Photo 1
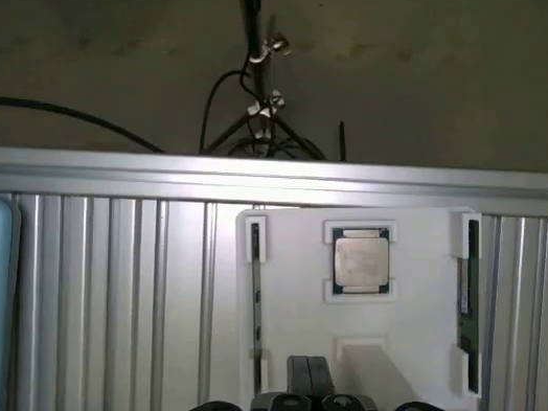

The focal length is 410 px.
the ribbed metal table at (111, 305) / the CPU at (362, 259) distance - 208 millimeters.
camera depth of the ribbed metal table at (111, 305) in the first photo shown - 339 millimeters.
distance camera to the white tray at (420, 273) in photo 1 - 334 millimeters.
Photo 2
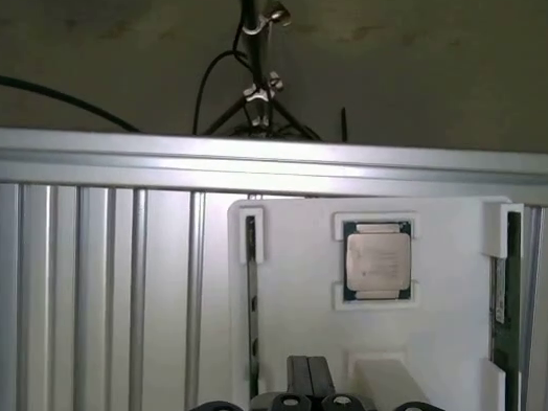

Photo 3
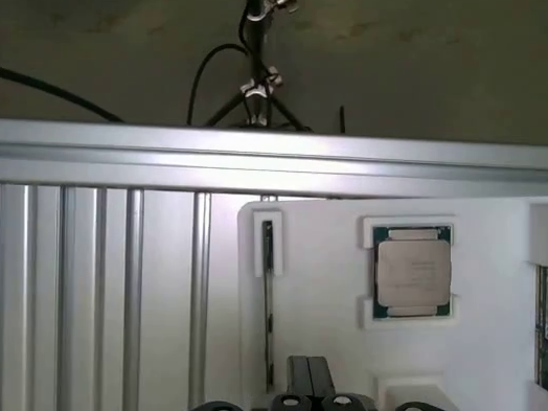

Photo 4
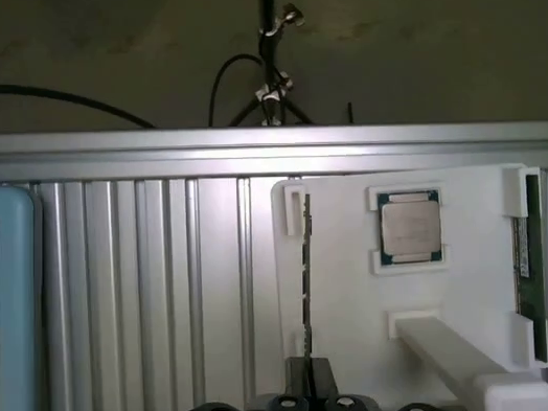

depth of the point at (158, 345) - 316 millimeters.
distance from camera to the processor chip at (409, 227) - 296 millimeters.
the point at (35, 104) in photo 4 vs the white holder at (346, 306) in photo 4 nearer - The white holder at (346, 306) in photo 4.
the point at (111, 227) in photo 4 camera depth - 316 millimeters.
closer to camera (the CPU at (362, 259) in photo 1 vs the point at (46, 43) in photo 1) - The CPU at (362, 259) in photo 1.
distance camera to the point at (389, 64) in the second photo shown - 1156 millimeters.
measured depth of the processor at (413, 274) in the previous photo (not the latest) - 230 millimeters.
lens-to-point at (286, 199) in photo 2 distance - 281 millimeters.
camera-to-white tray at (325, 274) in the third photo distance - 241 millimeters.
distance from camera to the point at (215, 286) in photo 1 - 340 millimeters.
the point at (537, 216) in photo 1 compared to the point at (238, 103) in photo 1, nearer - The point at (537, 216) in photo 1.
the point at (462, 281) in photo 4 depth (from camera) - 309 millimeters.
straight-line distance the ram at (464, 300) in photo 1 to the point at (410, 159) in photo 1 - 935 millimeters.
